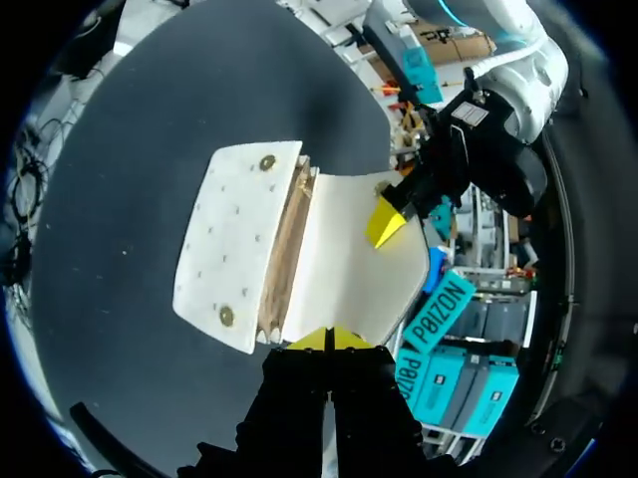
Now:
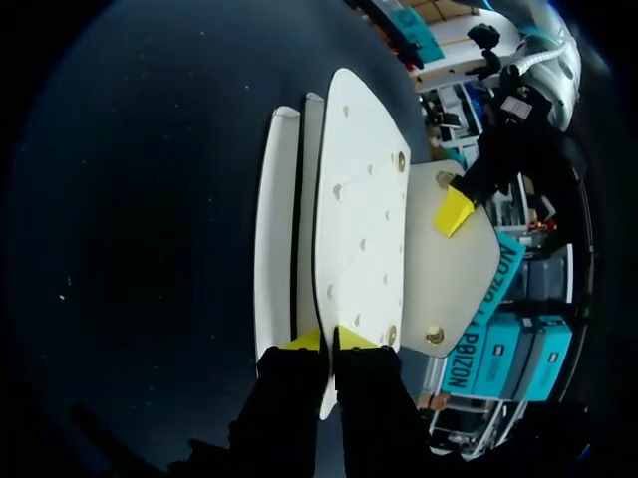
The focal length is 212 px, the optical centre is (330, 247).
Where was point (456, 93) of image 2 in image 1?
hidden
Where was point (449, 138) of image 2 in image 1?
hidden
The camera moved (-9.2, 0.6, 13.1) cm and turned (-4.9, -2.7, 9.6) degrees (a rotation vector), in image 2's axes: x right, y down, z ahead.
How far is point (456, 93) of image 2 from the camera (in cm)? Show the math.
Same point in image 1: hidden, so can't triangulate
Estimated depth ~ 211.8 cm
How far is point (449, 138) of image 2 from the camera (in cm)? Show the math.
Same point in image 1: hidden, so can't triangulate
Estimated depth ~ 225.4 cm
